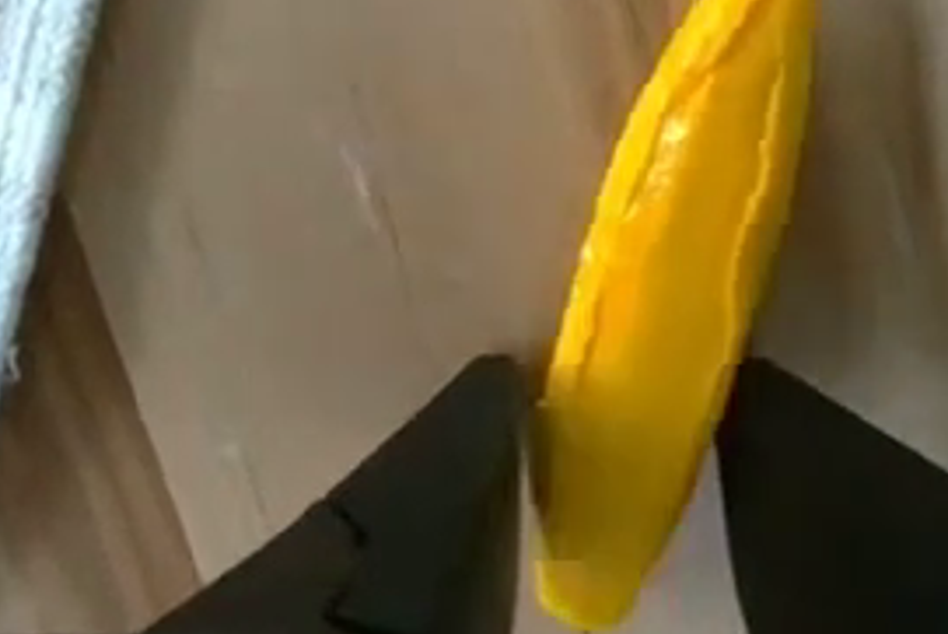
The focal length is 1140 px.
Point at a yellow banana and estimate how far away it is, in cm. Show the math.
Location: (694, 194)
Edges: (586, 244), (757, 297)
Apparent size = √((757 − 586)² + (297 − 244)²) = 179 px
Physical size ≈ 1.5 cm
Distance = focal length × physical size / apparent size = 1140 × 1.5 / 179 = 9.6 cm
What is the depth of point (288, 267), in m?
0.105
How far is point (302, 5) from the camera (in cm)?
9.8
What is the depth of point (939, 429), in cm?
11.3
